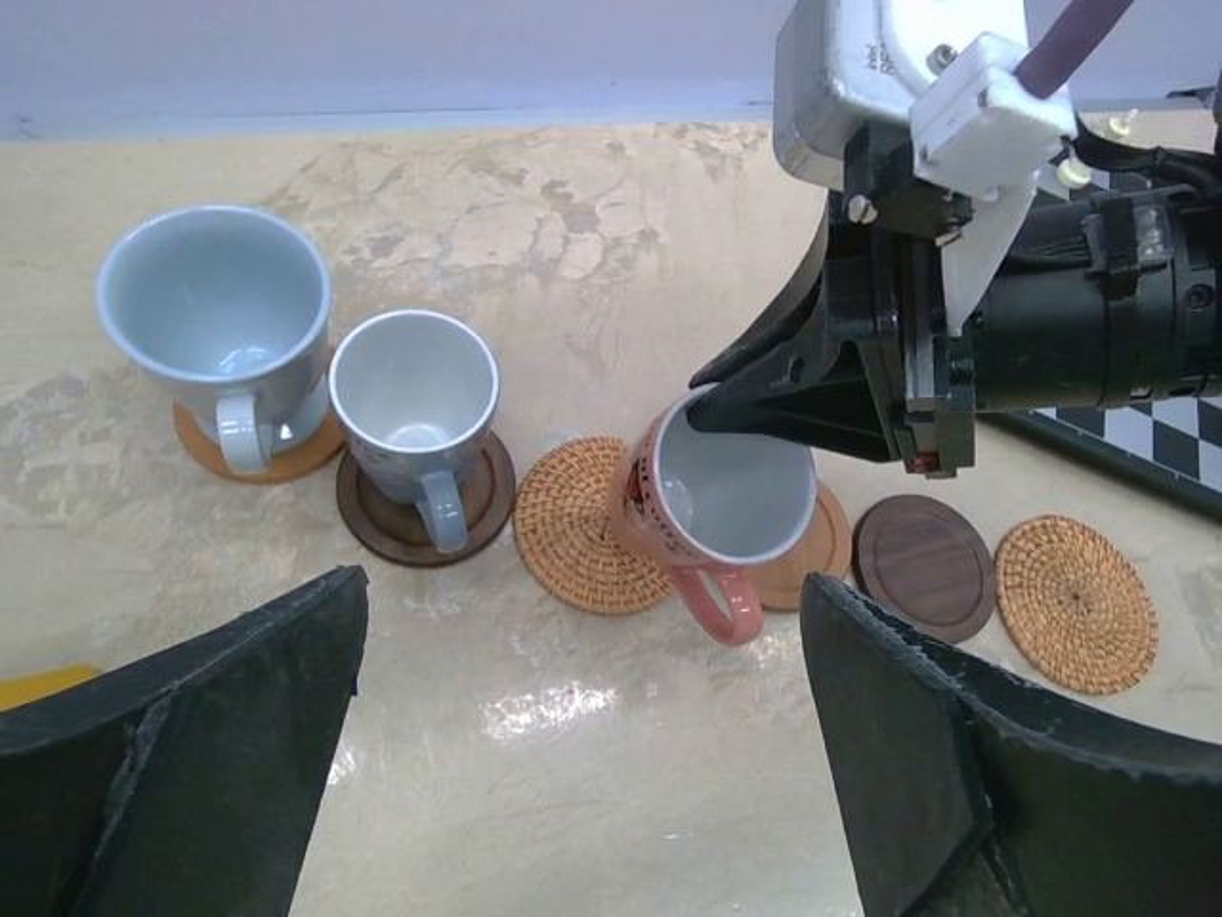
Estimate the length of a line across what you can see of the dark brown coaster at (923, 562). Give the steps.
Real size ≈ 9.0 cm
Opposite edges: (861, 520), (993, 608)
Size in pixels = √((993 − 861)² + (608 − 520)²) = 159 px
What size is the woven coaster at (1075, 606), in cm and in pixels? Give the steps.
Real size ≈ 10.7 cm
Opposite edges: (1006, 538), (1143, 674)
Size in pixels = √((1143 − 1006)² + (674 − 538)²) = 193 px
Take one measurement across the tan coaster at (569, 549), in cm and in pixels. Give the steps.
Real size ≈ 9.2 cm
Opposite edges: (556, 450), (610, 613)
Size in pixels = √((610 − 556)² + (613 − 450)²) = 172 px
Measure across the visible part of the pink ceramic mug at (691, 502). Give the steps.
Real size ≈ 7.1 cm
Opposite edges: (624, 462), (780, 555)
Size in pixels = √((780 − 624)² + (555 − 462)²) = 182 px
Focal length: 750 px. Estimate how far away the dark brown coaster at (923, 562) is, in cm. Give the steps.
Depth = focal length × real size / size in pixels = 750 × 9.0 / 159 = 42.5 cm
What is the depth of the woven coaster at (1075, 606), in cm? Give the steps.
Depth = focal length × real size / size in pixels = 750 × 10.7 / 193 = 41.6 cm
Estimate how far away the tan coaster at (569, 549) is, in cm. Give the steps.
Depth = focal length × real size / size in pixels = 750 × 9.2 / 172 = 40.1 cm
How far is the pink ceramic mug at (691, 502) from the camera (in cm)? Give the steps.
Depth = focal length × real size / size in pixels = 750 × 7.1 / 182 = 29.3 cm
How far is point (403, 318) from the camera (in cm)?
31.9
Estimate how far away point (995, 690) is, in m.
0.09
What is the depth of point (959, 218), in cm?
15.0
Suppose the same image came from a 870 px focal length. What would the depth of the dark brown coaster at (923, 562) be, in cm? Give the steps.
Depth = focal length × real size / size in pixels = 870 × 9.0 / 159 = 49.2 cm
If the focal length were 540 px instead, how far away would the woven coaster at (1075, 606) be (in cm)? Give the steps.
Depth = focal length × real size / size in pixels = 540 × 10.7 / 193 = 29.9 cm
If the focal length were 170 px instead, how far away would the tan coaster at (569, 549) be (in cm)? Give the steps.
Depth = focal length × real size / size in pixels = 170 × 9.2 / 172 = 9.1 cm
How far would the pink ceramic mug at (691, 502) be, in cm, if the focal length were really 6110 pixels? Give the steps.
Depth = focal length × real size / size in pixels = 6110 × 7.1 / 182 = 238.4 cm
